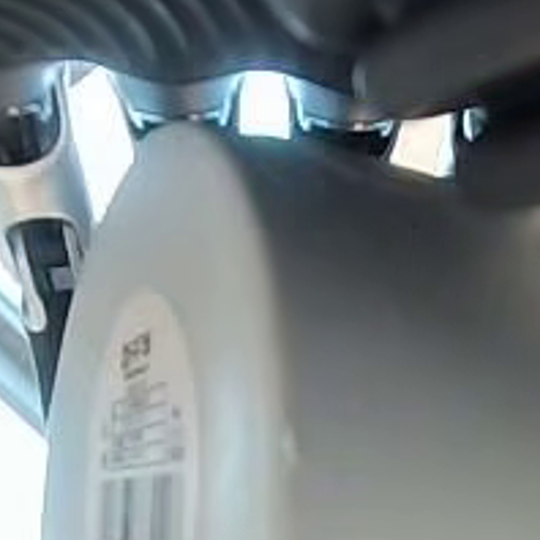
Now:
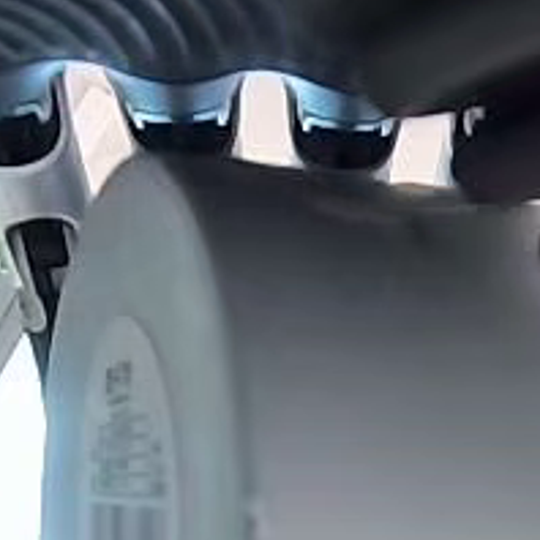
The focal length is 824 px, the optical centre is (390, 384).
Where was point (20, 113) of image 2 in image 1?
on the gripper
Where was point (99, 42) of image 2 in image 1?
on the gripper
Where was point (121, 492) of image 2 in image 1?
moved
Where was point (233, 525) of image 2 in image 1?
moved
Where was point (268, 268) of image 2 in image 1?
moved
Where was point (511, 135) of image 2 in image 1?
on the gripper
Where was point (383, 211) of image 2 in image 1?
on the gripper
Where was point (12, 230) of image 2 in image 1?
on the gripper
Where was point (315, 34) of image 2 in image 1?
on the gripper
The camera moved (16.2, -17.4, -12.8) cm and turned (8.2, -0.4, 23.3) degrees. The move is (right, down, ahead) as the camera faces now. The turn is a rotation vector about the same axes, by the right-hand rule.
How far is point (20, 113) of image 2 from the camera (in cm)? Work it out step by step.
Same point in image 1: it moves with the camera, so can't triangulate
Depth: about 10.8 cm
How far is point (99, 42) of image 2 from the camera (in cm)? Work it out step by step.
Same point in image 1: it moves with the camera, so can't triangulate
Depth: about 8.8 cm
